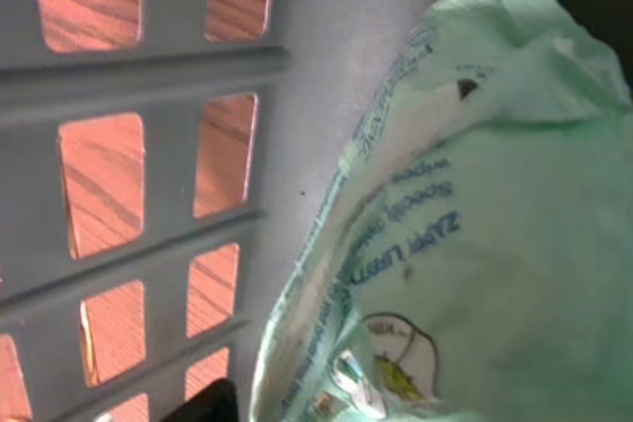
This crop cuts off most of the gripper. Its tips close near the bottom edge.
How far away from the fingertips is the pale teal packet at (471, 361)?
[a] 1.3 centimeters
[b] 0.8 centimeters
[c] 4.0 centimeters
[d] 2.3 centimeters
c
